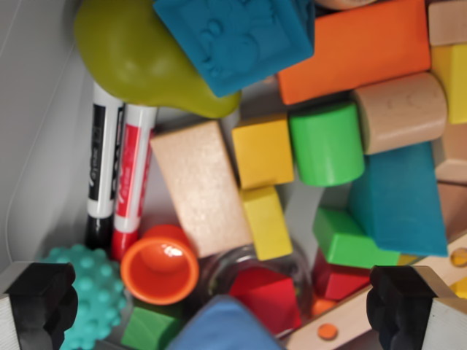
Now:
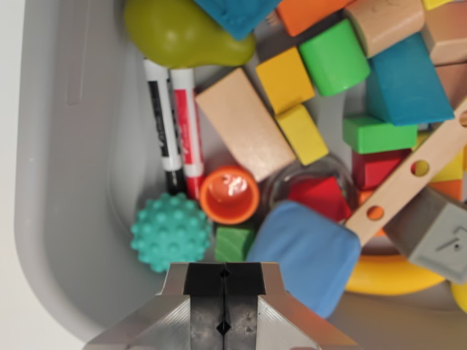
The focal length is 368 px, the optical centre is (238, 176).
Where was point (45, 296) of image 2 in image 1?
out of view
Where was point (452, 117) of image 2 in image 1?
[445, 253]
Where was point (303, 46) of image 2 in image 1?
[295, 121]
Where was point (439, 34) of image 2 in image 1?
[452, 150]
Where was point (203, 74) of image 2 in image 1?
[168, 113]
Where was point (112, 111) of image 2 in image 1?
[35, 131]
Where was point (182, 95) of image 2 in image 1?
[134, 133]
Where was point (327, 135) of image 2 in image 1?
[296, 222]
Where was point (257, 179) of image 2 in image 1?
[201, 254]
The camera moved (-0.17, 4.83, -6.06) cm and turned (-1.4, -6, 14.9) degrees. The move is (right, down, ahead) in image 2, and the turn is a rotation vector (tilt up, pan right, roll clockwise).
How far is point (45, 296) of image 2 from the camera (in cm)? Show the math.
In image 1: out of view, so can't triangulate
Depth by eye ≈ 24.7 cm
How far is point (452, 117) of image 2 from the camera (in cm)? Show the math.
In image 1: (445, 253)
Lens distortion: small
With the camera's turn undone = (445, 253) rotated by (1.4, 6, -14.9) degrees = (511, 184)
Disparity in y = 184 - 117 = 67 px
Pixels from centre = 184 - 176 = 8 px
Depth = (focal length × move down - pixels from centre × move ahead) / disparity = (368 × 4.83 - 8 × (-6.06)) / 67 = (1777.44 - (-48.48)) / 67 = 1825.92 / 67 = 27.3 cm
